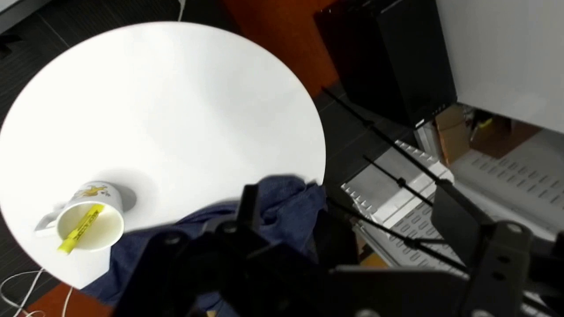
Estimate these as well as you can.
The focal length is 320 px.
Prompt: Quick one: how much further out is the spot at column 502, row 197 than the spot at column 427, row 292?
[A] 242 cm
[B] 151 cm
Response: B

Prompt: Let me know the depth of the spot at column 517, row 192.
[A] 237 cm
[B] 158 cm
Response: B

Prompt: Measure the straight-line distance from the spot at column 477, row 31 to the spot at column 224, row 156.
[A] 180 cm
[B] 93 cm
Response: B

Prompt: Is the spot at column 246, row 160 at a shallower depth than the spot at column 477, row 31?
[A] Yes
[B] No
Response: A

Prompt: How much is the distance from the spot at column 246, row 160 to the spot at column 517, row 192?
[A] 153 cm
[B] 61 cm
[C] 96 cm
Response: A

